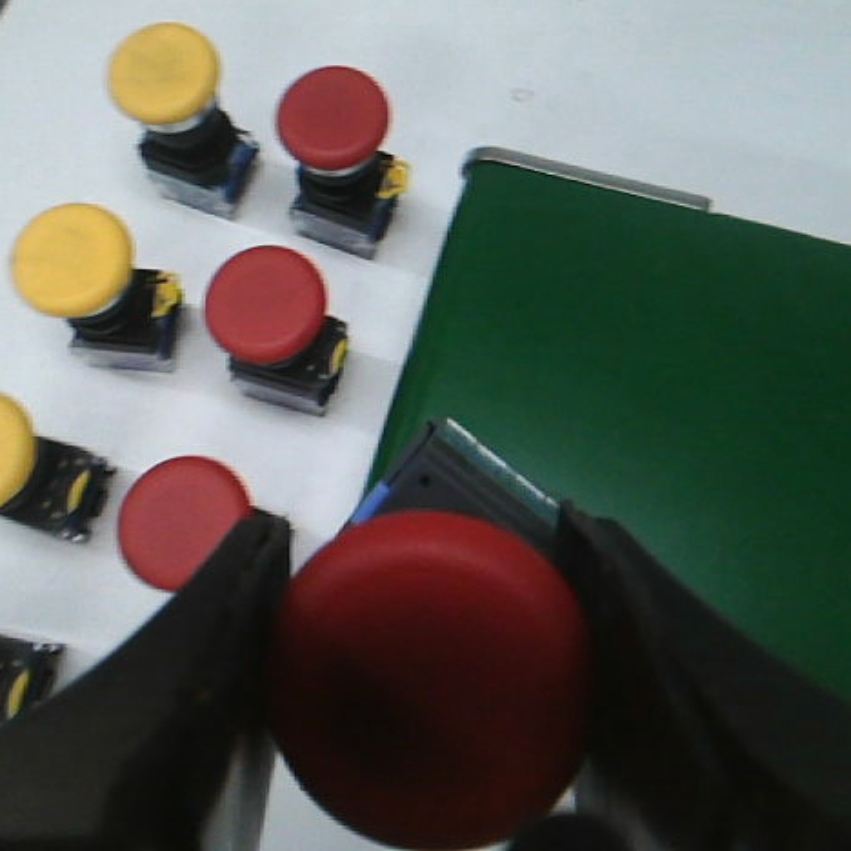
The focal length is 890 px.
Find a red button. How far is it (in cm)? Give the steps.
Pixel: (335, 113)
Edges: (277, 118), (388, 118)
Size in pixels = 388 − 277 = 111 px
True size ≈ 3.6 cm
Distance from the camera = focal length × true size ÷ size in pixels = 890 × 3.6 ÷ 111 = 28.9 cm
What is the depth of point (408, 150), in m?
0.371
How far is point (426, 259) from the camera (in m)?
0.356
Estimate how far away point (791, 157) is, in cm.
36.6
